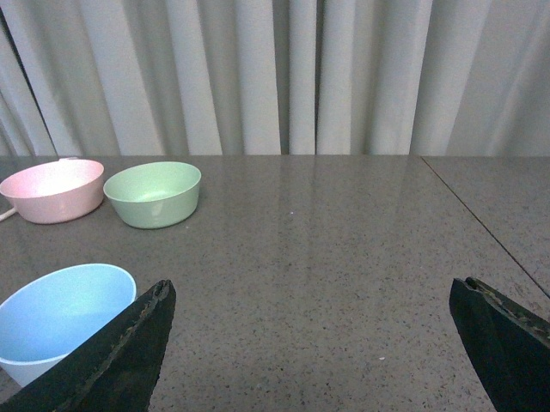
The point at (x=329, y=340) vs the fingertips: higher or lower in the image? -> lower
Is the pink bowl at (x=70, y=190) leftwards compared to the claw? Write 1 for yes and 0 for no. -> 1
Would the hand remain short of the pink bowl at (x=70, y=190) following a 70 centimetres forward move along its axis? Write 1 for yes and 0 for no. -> 0
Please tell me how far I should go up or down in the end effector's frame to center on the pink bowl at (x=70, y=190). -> 11.6 centimetres down
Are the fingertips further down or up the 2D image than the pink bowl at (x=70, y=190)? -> down
